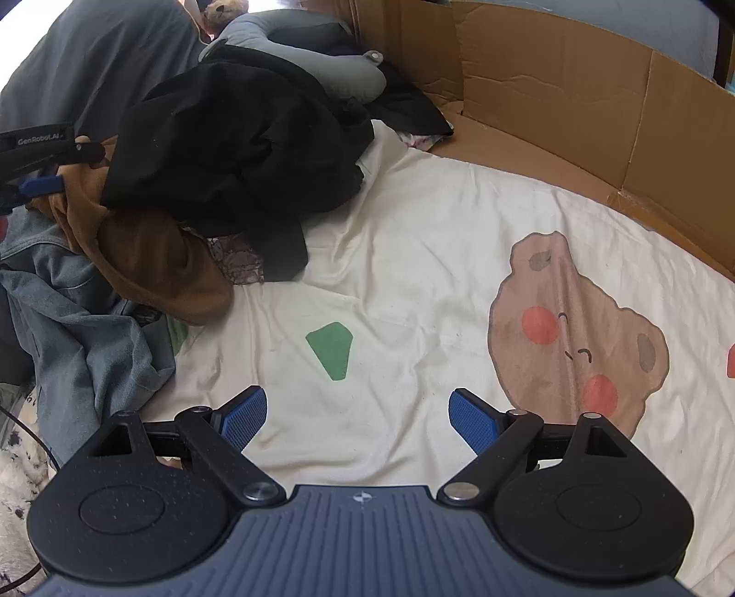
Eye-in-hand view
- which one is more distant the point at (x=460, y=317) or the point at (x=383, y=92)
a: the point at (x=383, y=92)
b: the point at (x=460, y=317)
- a
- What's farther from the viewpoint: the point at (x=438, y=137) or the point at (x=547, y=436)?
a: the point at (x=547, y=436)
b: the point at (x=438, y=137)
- b
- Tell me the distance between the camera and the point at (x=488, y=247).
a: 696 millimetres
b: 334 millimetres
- b
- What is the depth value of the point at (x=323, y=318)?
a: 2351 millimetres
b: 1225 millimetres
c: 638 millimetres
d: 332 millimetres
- d
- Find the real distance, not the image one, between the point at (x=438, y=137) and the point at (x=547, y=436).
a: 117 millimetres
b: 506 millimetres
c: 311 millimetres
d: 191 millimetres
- b
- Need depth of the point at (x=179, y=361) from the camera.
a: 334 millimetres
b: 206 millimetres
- a
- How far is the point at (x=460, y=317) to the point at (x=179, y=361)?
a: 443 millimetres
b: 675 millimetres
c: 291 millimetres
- c
